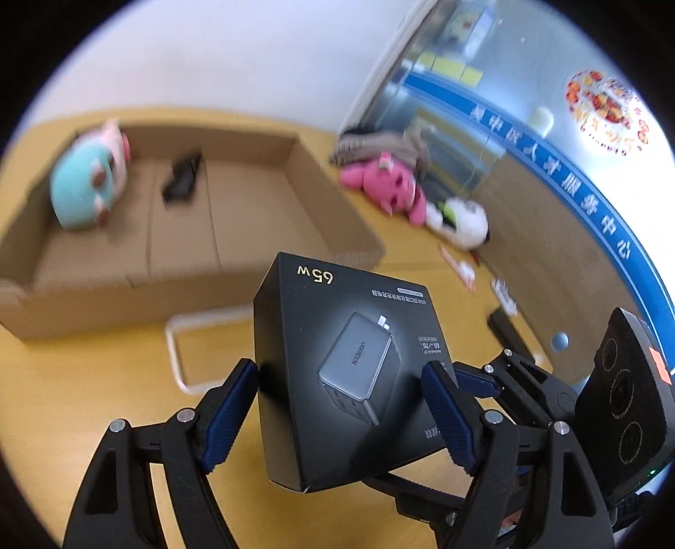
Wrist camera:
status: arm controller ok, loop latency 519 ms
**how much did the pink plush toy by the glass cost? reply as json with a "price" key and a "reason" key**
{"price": null, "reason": "can't tell the price from a photo"}

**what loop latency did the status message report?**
519 ms

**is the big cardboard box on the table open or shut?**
open at the top

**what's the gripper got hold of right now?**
it's holding a black box with a picture of a grey charger on it.

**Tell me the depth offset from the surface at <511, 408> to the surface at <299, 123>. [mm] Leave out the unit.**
746

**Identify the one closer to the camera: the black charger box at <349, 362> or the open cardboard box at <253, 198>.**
black charger box

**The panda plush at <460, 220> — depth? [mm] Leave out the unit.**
603

